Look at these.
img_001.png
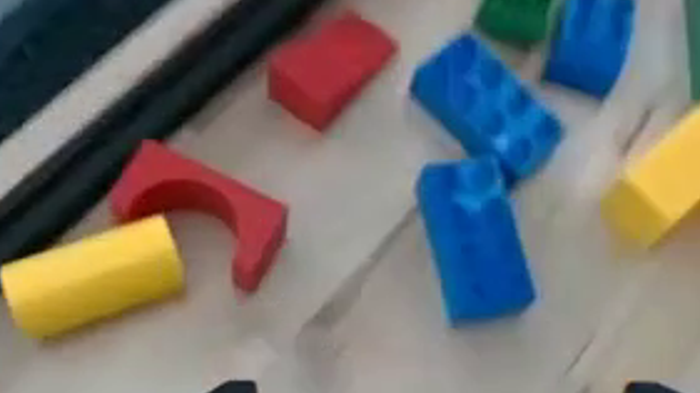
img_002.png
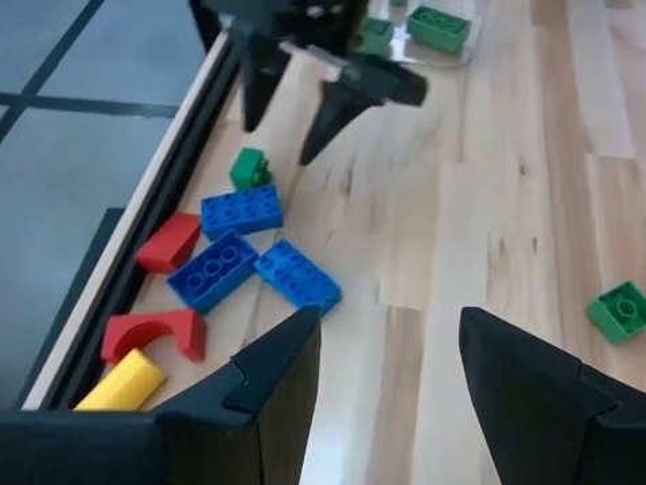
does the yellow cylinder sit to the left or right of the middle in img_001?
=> Left
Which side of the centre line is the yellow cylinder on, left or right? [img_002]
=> Left
